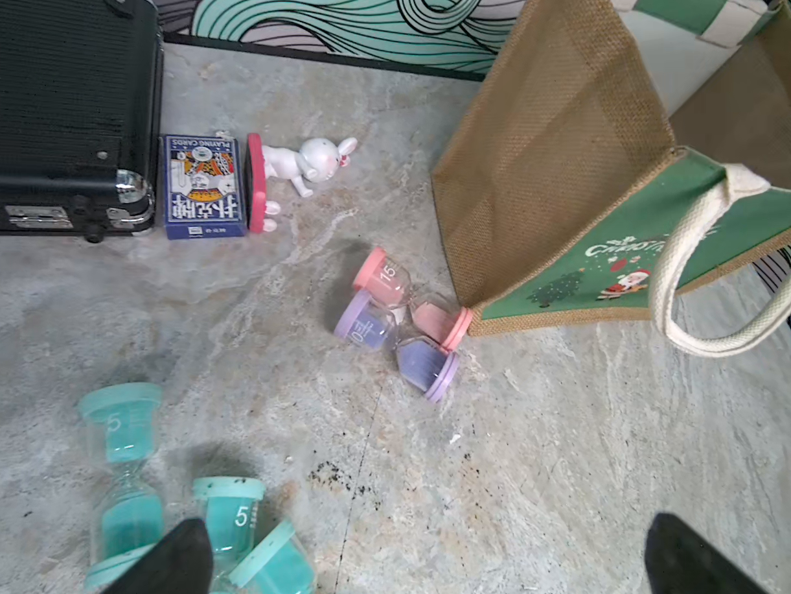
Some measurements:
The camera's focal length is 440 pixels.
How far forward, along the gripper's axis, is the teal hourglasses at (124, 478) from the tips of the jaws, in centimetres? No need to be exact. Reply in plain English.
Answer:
The gripper's remaining advance to be level with the teal hourglasses at (124, 478) is 13 cm.
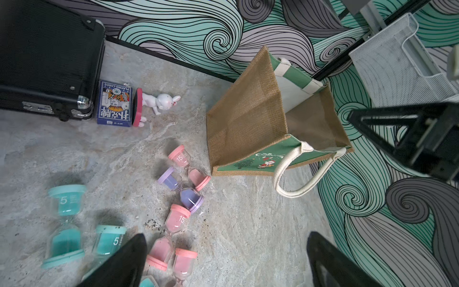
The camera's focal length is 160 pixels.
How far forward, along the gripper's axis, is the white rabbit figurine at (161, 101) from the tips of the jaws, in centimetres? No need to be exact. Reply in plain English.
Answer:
The gripper's remaining advance to be level with the white rabbit figurine at (161, 101) is 32 cm.
